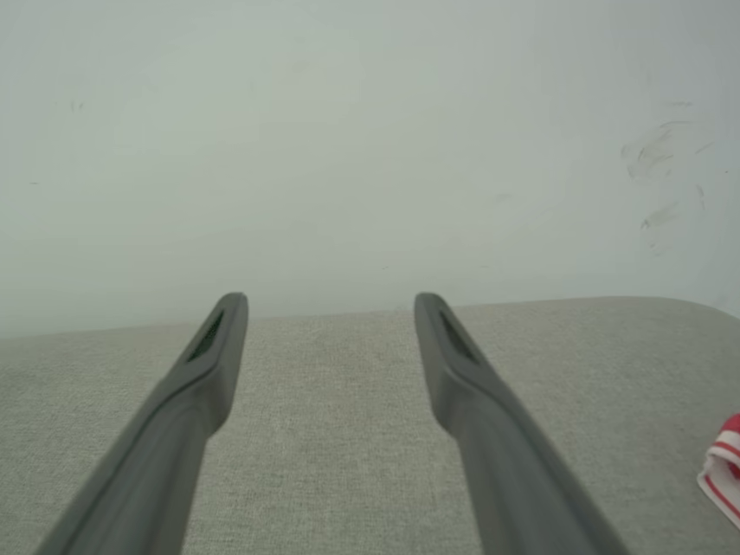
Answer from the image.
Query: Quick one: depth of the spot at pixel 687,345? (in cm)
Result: Around 37.0 centimetres.
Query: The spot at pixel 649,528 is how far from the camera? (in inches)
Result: It's 8.7 inches away.
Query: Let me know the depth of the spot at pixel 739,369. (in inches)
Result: Depth: 13.3 inches.
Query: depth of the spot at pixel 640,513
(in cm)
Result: Estimated at 23.0 centimetres.
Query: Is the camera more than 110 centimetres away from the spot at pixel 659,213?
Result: no
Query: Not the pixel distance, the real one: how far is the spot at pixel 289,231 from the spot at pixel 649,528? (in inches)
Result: Just about 19.1 inches.
